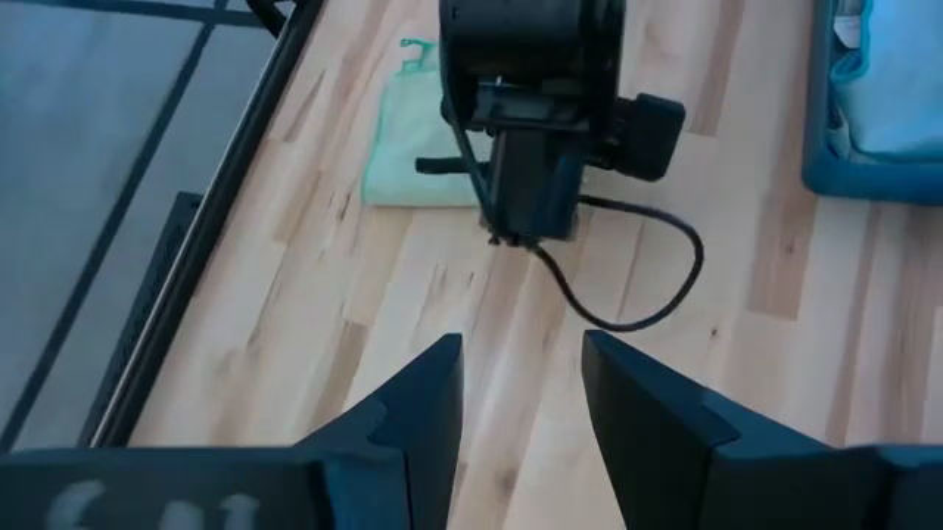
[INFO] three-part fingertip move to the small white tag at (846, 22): 11.2 inches right, then 4.4 inches up, then 12.9 inches forward
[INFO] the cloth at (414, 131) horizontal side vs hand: Left
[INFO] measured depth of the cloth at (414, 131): 20.3 inches
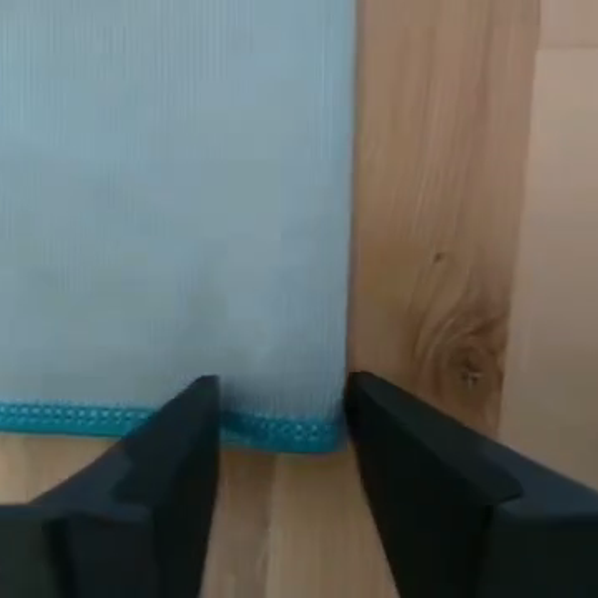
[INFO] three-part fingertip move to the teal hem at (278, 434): 0.1 inches left, then 0.1 inches down, then 0.4 inches back
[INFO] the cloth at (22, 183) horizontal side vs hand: Left
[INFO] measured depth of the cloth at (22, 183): 4.3 inches
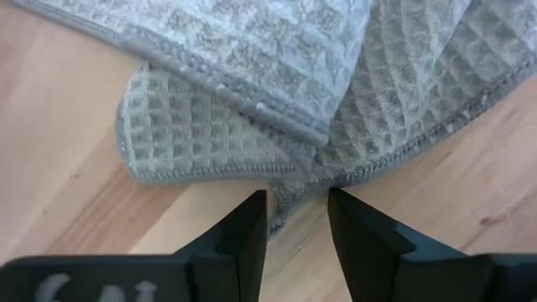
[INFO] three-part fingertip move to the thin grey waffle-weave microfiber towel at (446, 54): 2.1 inches right, then 2.2 inches up, then 0.2 inches forward
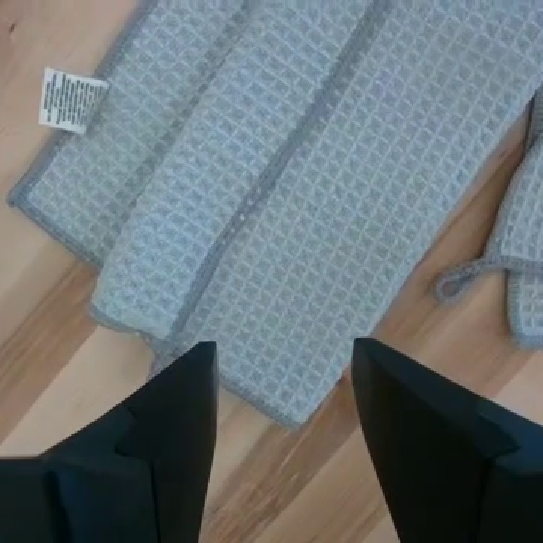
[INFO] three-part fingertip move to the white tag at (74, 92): 3.2 inches left, then 2.3 inches up, then 5.1 inches forward
